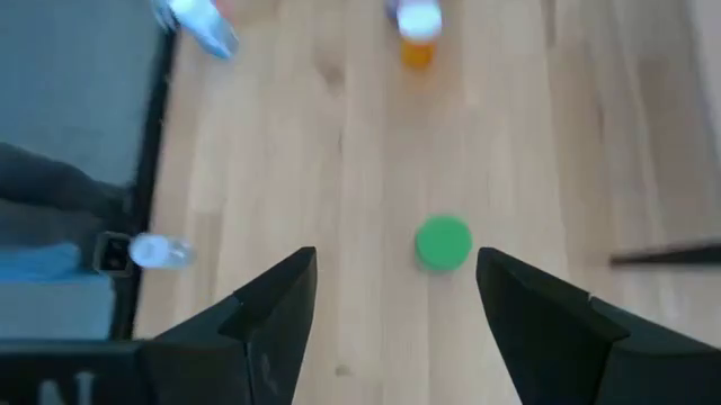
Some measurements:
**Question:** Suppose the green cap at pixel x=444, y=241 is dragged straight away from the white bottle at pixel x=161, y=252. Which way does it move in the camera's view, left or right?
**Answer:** Right

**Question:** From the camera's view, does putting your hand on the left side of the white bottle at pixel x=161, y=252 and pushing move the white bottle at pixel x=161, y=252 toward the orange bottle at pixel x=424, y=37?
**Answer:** Yes

